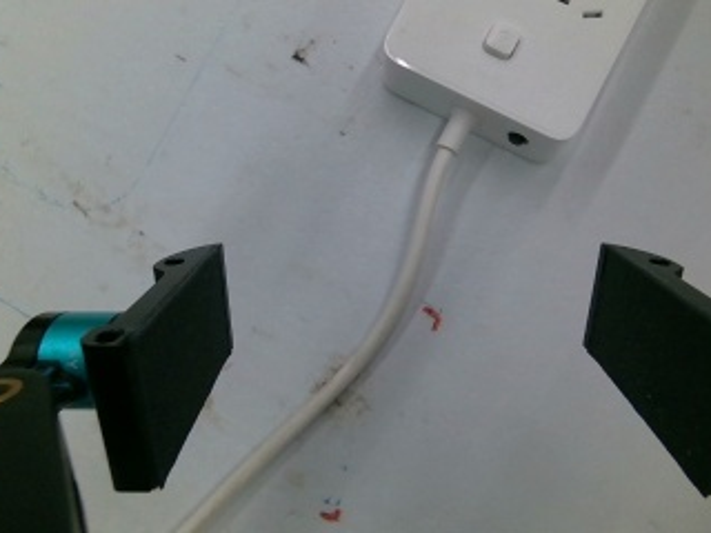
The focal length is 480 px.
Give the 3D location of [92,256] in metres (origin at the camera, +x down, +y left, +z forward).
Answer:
(-0.005, 0.123, 0.228)

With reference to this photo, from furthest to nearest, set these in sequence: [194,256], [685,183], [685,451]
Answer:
[685,183]
[194,256]
[685,451]

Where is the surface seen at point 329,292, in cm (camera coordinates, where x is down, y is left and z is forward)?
(1.1, 1.1, 21.7)

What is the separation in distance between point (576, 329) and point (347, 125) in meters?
0.14

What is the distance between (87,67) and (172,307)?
0.21 metres

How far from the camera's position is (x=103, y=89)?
23.5 centimetres

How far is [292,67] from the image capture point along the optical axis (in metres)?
0.23

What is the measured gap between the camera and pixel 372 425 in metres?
0.21

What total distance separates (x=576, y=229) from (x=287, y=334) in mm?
136

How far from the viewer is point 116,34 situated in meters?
0.24

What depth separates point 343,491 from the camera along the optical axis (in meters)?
0.21

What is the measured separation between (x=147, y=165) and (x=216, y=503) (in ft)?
0.52

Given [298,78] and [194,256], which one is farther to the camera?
[298,78]

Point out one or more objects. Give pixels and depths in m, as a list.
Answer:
- white power strip (516, 67): 0.189 m

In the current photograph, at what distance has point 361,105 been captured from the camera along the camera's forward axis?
22.3 cm

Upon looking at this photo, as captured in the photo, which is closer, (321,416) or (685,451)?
(685,451)

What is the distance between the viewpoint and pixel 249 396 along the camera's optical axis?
0.22 m

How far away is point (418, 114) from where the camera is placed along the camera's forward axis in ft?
0.72
